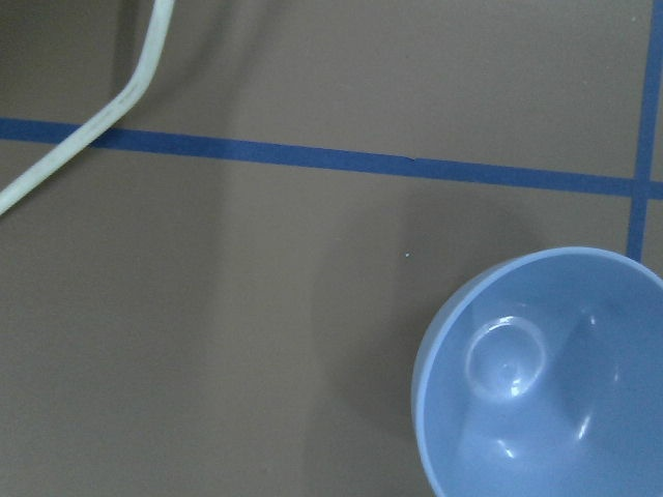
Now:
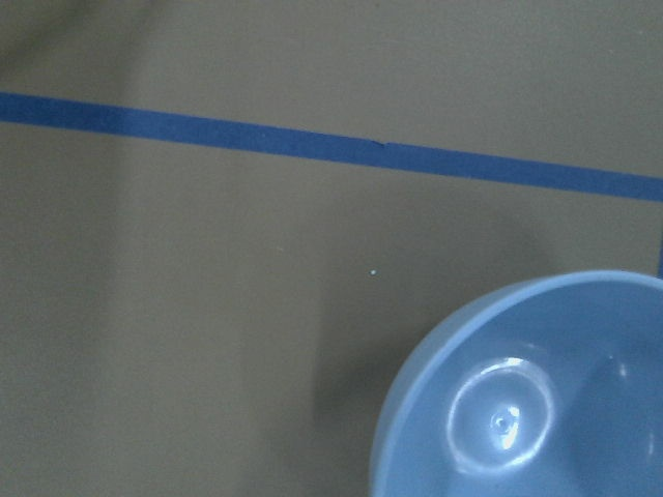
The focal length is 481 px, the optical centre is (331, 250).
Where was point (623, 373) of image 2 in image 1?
[593, 321]
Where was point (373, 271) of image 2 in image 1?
[407, 254]
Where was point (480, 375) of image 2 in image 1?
[489, 329]
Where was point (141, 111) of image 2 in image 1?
[239, 141]
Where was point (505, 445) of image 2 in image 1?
[509, 383]
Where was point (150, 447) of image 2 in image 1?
[248, 387]
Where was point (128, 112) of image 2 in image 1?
[230, 142]
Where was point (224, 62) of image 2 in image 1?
[297, 103]
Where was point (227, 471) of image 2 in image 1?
[303, 404]
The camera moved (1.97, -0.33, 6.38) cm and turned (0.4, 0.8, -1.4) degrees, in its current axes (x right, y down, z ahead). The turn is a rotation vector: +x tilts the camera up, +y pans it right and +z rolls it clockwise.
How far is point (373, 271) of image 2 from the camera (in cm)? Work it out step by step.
Match in image 1: (407, 254)
Lens distortion: small
Without the rotation = (407, 254) rotated by (-0.4, -0.8, 1.4) degrees = (400, 259)
Shift in x = 400 - 373 = 27 px
Pixels from centre = 400 - 331 = 69 px
Depth = (focal length * move right - pixels from centre * move ahead) / shift = (481 * 1.97 - 69 * 6.38) / 27 = (947.57 - 440.22) / 27 = 507.35 / 27 = 18.8 cm
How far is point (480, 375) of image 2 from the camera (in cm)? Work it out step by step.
Match in image 1: (489, 329)
Lens distortion: small
Without the rotation = (489, 329) rotated by (-0.4, -0.8, 1.4) degrees = (480, 336)
Shift in y = 336 - 375 = -39 px
Pixels from centre = 336 - 250 = 86 px
Depth = (focal length * move down - pixels from centre * move ahead) / shift = (481 * (-0.33) - 86 * 6.38) / (-39) = (-158.73 - 548.68) / (-39) = -707.41 / (-39) = 18.1 cm
